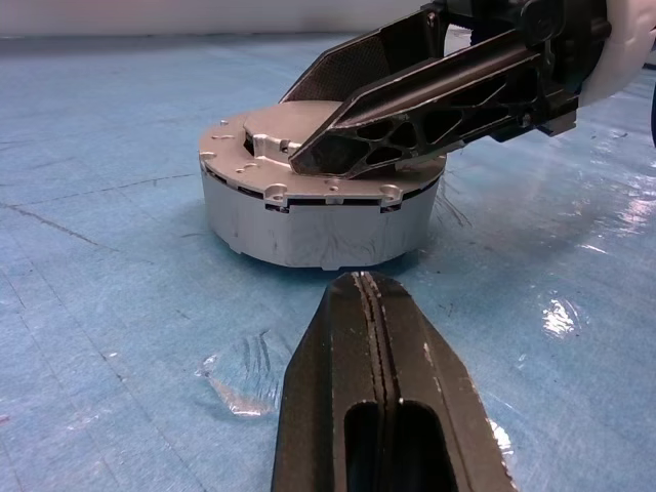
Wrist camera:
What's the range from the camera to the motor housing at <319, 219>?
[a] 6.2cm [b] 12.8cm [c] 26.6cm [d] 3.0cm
[b]
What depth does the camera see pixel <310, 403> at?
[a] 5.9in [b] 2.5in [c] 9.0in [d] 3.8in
[b]
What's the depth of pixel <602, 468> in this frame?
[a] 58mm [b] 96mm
[b]
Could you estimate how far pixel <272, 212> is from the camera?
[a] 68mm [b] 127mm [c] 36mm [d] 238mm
[b]
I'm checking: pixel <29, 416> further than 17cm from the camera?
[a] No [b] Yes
[a]
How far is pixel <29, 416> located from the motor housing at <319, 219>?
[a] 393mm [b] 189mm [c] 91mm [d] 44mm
[c]
